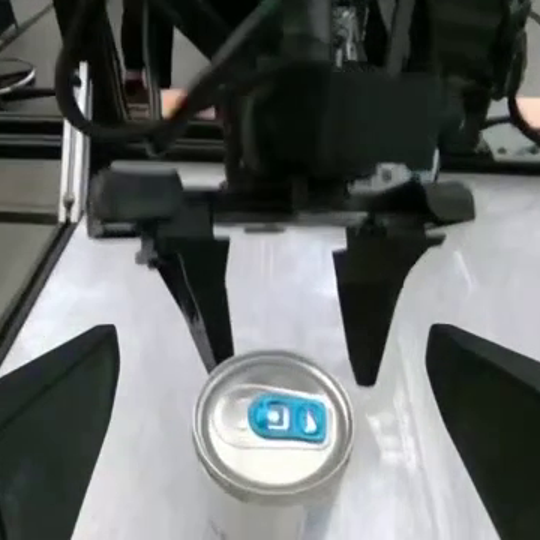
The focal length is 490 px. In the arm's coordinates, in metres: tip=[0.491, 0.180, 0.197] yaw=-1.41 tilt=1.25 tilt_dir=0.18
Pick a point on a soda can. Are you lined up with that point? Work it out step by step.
Soda can: at (273, 435)
Spot straight below the gripper: (280, 483)
Error right in the picture ≈ -0.001 m
Error up in the picture ≈ 0.014 m
Picture right, in the arm's axes = (cos(yaw), sin(yaw)) = (cos(-1.41), sin(-1.41)) = (0.160, -0.987)
Picture up, in the arm's axes = (-sin(yaw), cos(yaw)) = (0.987, 0.160)
Move = error right * picture right + error up * picture up = -0.001 * (0.160, -0.987) + 0.014 * (0.987, 0.160) = (0.014, 0.003) m
Goal = tip + move = (0.491, 0.180) + (0.014, 0.003) = (0.505, 0.183) m
Distance to move = sqrt(0.014^2 + 0.003^2) = 0.014 m
Lined up (within 0.02 m)? 0.014 < 0.02, so yes
